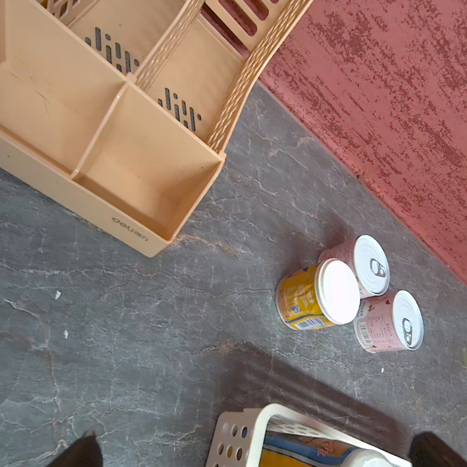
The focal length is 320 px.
**Question:** Figure out the length of the yellow can at x=317, y=295.
**Answer:** 92 millimetres end to end.

**Question:** To pick up the yellow can at x=317, y=295, how wide is it across?
**Answer:** About 64 millimetres, judging by the image.

**Question:** Quick check: width of the pink can at x=387, y=323?
**Answer:** That'd be about 99 millimetres.

